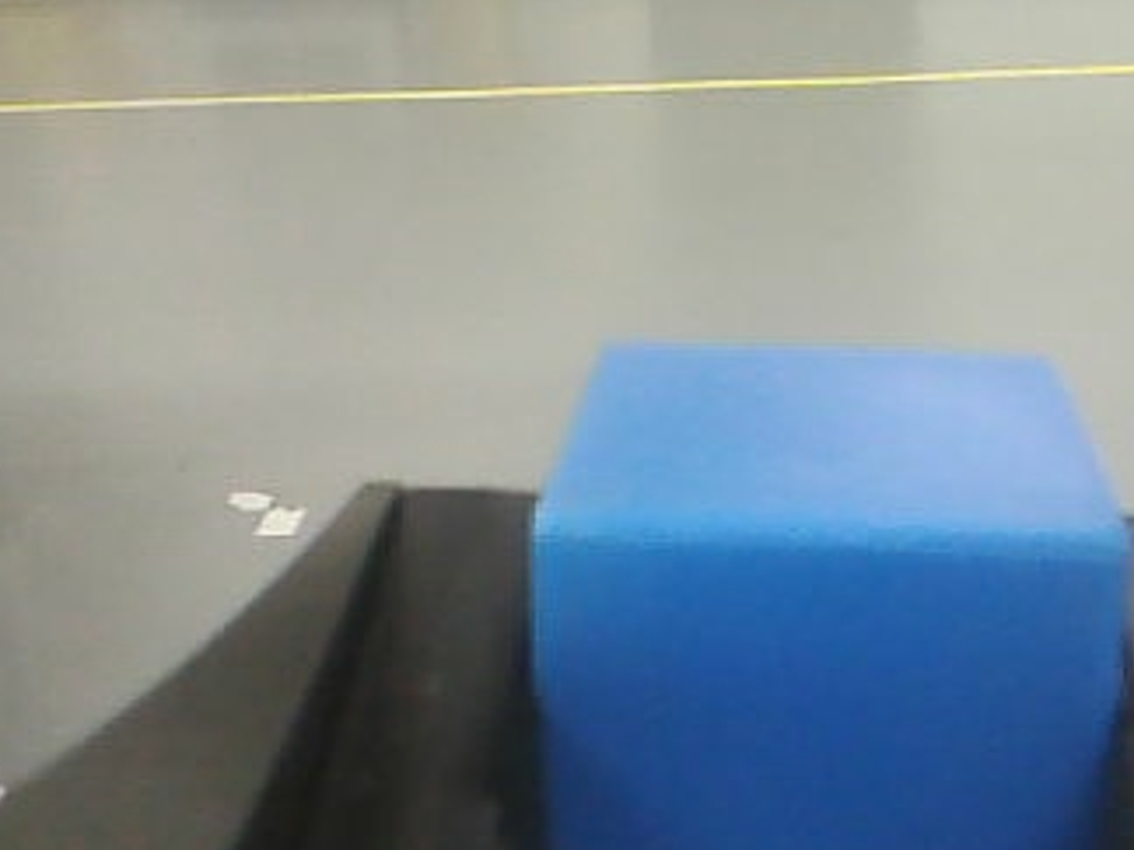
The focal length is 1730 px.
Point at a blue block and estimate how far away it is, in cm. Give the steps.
Position in the image: (831, 575)
Edge pixels: (537, 688), (1117, 703)
Span in pixels = sqrt((1117 - 537)^2 + (703 - 688)^2) = 580 px
Physical span ≈ 3.1 cm
Depth = focal length * physical span / span in pixels = 1730 * 3.1 / 580 = 9.2 cm
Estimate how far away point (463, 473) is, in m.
2.28
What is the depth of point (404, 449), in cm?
236.6
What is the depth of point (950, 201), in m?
3.18
